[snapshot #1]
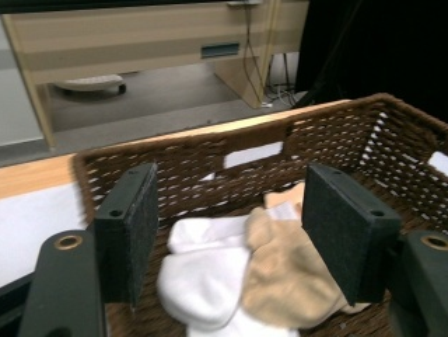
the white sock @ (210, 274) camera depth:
0.3 metres.
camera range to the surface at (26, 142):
1.4 metres.
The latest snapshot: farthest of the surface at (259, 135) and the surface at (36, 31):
The surface at (36, 31).
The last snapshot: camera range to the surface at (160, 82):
2.1 metres.
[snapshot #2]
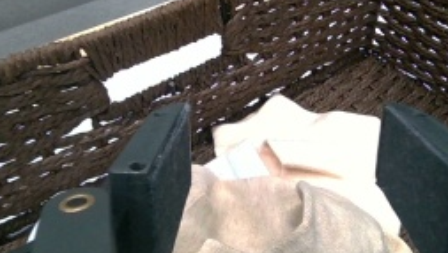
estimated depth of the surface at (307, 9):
0.3 metres.
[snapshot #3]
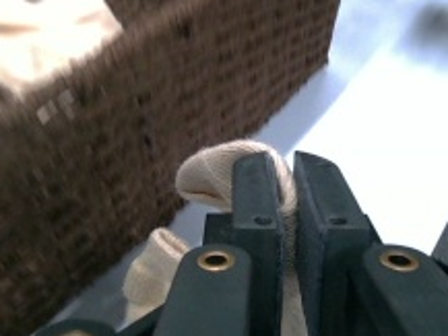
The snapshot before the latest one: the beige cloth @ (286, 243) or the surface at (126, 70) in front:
The beige cloth @ (286, 243).
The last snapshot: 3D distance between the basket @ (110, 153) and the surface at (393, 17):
0.3 metres.
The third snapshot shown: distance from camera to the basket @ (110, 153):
0.2 metres.
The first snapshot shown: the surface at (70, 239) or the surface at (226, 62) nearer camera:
The surface at (70, 239).
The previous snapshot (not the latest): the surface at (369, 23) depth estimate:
0.3 metres.
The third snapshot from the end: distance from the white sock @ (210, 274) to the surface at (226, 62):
2.0 metres.
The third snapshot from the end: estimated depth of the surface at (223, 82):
2.2 metres.
